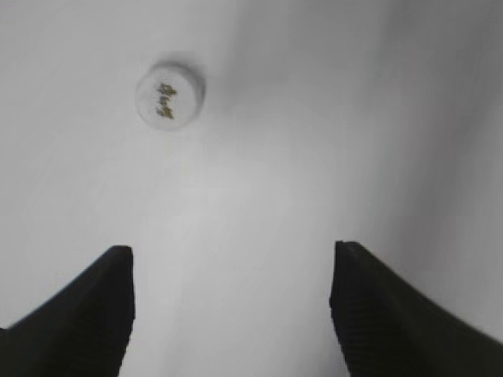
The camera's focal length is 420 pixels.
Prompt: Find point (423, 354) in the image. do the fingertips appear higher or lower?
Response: Higher

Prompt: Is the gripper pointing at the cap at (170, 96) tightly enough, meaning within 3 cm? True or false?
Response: False

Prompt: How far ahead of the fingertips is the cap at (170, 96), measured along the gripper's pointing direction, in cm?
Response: 8.3 cm

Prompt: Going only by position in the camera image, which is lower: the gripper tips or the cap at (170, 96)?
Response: The gripper tips

